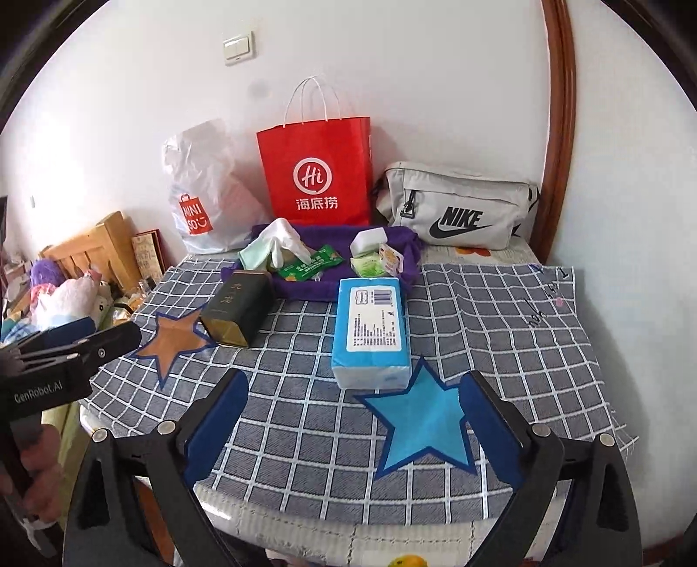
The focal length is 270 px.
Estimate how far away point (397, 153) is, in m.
0.591
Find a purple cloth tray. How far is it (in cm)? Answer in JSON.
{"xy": [403, 239], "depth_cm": 53.4}
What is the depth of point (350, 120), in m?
0.449
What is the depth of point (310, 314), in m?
0.438
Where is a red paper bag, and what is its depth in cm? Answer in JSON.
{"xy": [318, 170], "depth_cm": 52.2}
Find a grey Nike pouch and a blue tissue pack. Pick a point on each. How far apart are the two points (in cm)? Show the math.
Grey Nike pouch: at (448, 207), depth ≈ 51.9 cm
Blue tissue pack: at (371, 357), depth ≈ 30.1 cm
Gap across the image ≈ 31.3 cm
Depth gap = 51.9 − 30.1 = 21.8 cm
Distance = √(gap across the image² + depth gap²) = √(31.3² + 21.8²) = 38.1 cm
